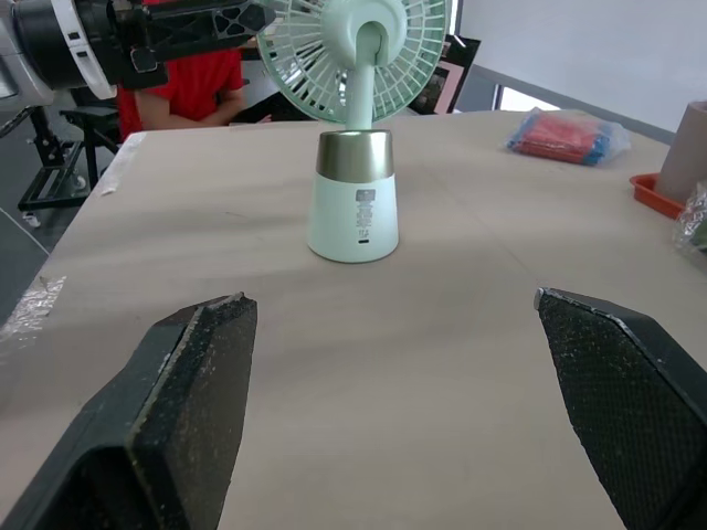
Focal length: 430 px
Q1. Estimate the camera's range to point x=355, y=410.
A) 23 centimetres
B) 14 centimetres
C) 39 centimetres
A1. A

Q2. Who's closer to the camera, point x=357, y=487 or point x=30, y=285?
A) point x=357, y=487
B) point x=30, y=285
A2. A

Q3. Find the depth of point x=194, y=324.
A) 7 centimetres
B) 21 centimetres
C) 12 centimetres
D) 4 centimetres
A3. A

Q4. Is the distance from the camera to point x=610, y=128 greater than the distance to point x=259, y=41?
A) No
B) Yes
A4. B

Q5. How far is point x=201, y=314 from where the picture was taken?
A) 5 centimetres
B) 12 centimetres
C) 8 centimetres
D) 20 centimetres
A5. C

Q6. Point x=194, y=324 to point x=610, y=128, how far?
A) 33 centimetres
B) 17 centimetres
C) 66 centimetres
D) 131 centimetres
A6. C

